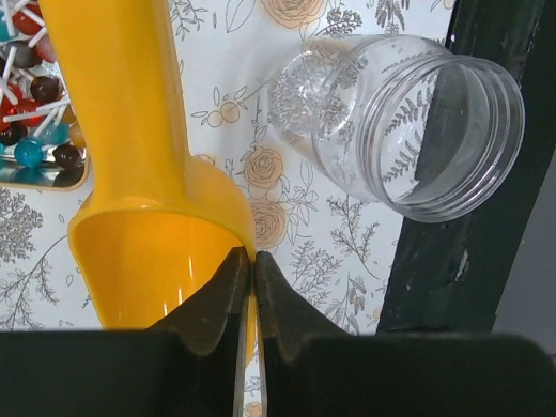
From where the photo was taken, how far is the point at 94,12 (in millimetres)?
77

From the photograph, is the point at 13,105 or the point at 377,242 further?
the point at 377,242

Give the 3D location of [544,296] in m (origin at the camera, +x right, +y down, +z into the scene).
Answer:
(0.254, 0.084, 0.410)

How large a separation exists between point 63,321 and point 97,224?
0.18 metres

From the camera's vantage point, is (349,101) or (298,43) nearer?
(349,101)

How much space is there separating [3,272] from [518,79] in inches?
14.57

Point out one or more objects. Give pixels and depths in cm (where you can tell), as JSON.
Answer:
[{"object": "orange scoop", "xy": [126, 108], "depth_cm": 9.0}, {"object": "empty clear jar", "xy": [403, 124]}]

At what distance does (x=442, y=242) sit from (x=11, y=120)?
309 mm

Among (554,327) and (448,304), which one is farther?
(554,327)

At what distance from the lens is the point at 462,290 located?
14.69 inches

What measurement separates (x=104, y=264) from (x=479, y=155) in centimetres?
14.5

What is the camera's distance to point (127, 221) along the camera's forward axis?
14.4 cm

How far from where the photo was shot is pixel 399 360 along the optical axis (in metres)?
0.03

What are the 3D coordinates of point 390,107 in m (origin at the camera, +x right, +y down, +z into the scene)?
(0.038, -0.034, 0.144)

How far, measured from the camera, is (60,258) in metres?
0.26

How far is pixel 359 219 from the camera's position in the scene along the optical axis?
312 mm

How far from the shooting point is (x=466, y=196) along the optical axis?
0.17 meters

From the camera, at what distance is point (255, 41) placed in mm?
243
